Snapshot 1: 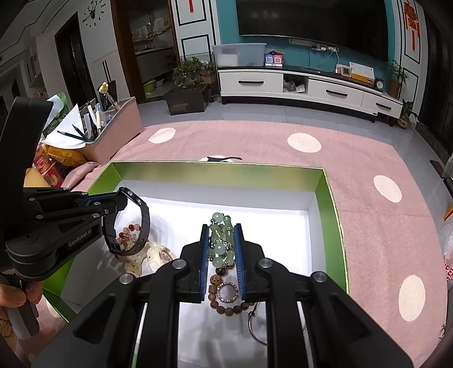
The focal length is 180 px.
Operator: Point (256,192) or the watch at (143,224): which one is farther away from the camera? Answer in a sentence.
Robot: Of point (256,192) and the watch at (143,224), the camera is farther from point (256,192).
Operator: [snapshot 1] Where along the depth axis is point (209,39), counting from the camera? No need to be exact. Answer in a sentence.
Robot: From the lens, point (209,39) is about 1.43 m away.
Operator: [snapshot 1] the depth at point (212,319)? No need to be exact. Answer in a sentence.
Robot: The photo places point (212,319) at a depth of 0.14 m.
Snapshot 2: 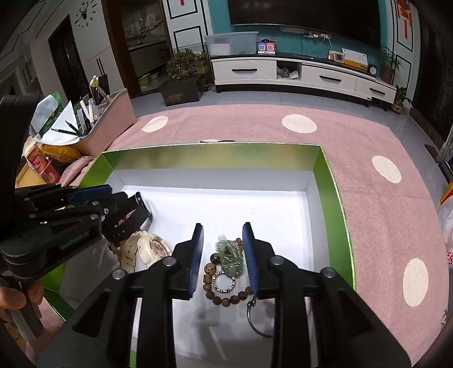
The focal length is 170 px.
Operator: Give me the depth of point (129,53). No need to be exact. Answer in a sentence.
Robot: From where the picture was taken, point (129,53) is about 1.76 m away.
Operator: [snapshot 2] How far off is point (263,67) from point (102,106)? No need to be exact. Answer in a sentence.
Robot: Point (102,106) and point (263,67) are 1.46 m apart.
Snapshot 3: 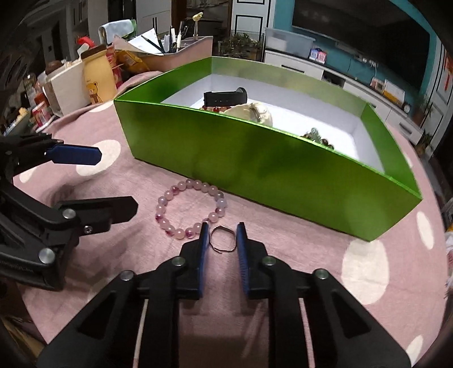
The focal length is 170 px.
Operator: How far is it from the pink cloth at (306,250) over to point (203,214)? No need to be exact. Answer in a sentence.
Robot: The distance separating the pink cloth at (306,250) and point (203,214) is roughly 0.09 m.
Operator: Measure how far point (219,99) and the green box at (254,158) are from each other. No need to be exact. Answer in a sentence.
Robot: The vector from point (219,99) to the green box at (254,158) has a length of 0.13 m.
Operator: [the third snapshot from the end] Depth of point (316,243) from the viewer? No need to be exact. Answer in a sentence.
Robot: Point (316,243) appears at a camera distance of 0.16 m.
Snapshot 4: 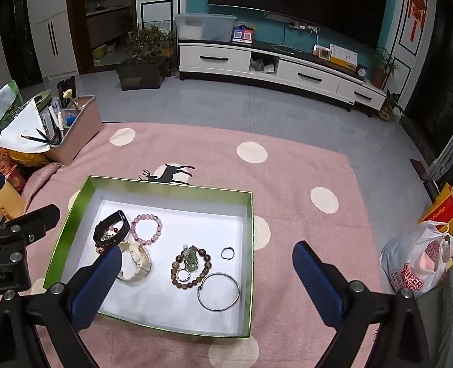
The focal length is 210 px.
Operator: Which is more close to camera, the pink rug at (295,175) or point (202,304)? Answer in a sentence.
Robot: In the depth comparison of the pink rug at (295,175) and point (202,304), the closer one is point (202,304).
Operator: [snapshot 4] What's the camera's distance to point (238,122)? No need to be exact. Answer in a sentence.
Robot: The distance between the lens and point (238,122) is 1.34 m.
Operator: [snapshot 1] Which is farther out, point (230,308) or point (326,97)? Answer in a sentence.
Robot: Between point (230,308) and point (326,97), the more distant from the lens is point (326,97).
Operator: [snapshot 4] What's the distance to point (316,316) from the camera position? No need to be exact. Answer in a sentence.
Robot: Looking through the camera, point (316,316) is about 0.26 m away.
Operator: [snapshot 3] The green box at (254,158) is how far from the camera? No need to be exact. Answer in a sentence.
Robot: The camera is separated from the green box at (254,158) by 0.11 m.
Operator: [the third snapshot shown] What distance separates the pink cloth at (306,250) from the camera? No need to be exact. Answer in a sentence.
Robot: Measured from the camera, the pink cloth at (306,250) is 0.12 m away.
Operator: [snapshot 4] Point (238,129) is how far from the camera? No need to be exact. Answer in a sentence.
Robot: Along the camera's viewing axis, point (238,129) is 1.29 m out.
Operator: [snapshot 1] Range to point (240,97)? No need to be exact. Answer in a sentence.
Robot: The range from the camera to point (240,97) is 1.63 m.
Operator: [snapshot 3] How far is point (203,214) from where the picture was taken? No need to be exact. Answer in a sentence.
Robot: Point (203,214) appears at a camera distance of 0.14 m.
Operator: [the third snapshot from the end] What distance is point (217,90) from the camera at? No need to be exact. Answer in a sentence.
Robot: The distance between the camera and point (217,90) comes out to 1.61 m.
